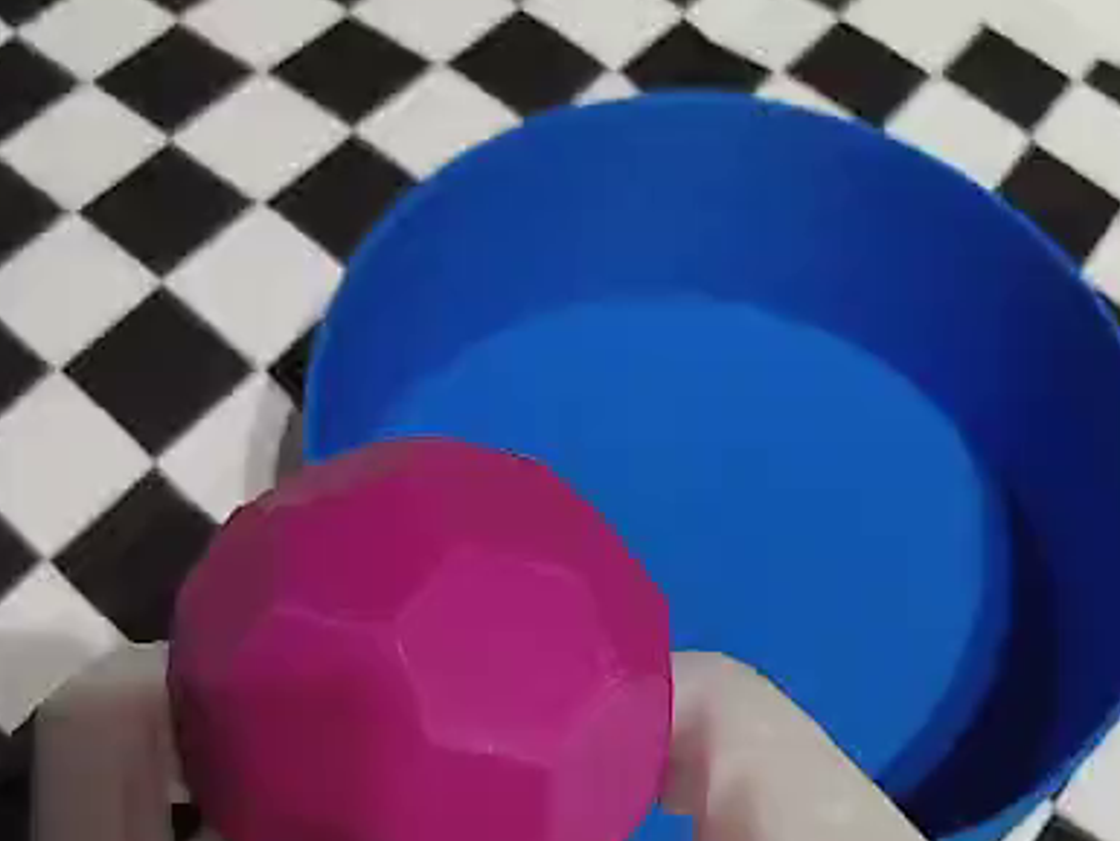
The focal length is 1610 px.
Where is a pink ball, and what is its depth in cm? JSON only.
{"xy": [426, 682], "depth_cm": 10.5}
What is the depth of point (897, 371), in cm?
22.6
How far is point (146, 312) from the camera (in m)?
0.221
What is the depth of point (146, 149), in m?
0.238
